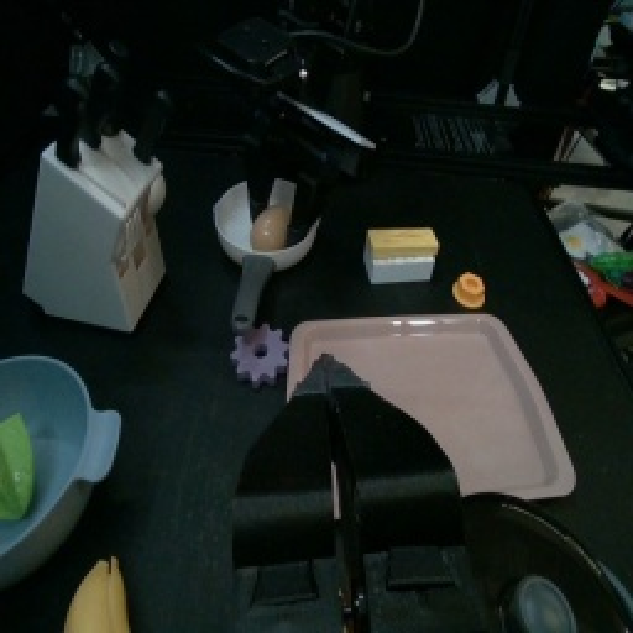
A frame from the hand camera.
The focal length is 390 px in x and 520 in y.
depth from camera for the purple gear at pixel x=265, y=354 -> 13.8 inches
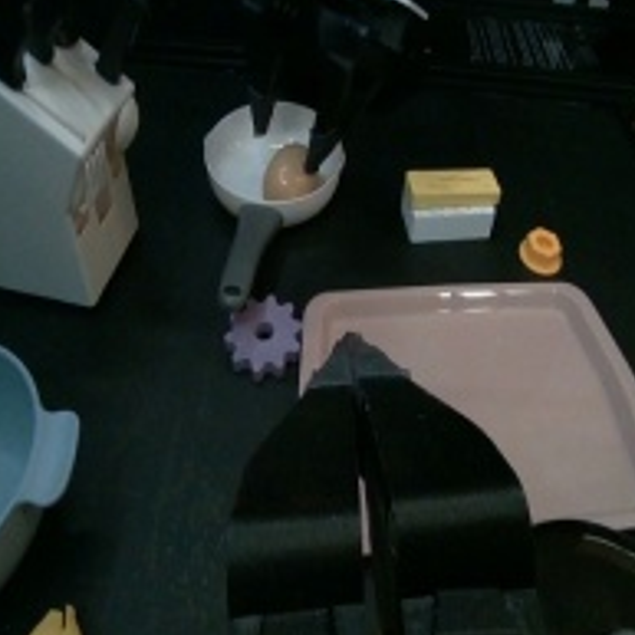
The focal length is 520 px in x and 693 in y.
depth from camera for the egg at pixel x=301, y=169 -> 15.7 inches
